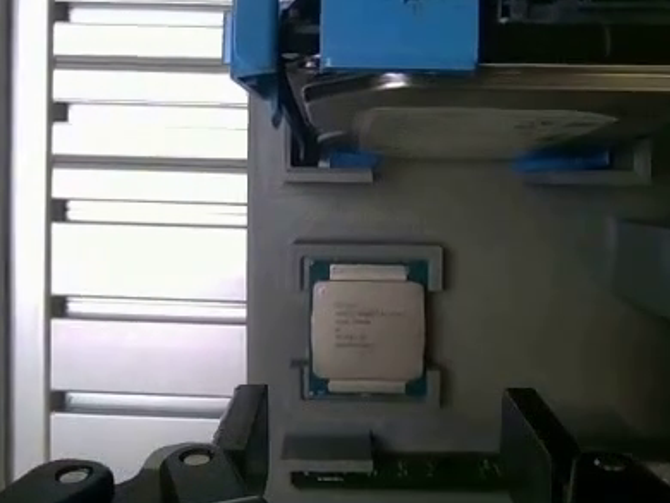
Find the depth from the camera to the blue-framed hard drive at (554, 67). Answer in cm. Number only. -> 11.6
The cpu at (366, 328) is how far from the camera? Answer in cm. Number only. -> 25.6
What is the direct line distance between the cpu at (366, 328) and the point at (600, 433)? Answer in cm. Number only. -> 10.4
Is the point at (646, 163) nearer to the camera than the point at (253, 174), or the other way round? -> point at (646, 163)
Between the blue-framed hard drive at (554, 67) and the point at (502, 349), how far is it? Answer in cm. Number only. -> 17.1
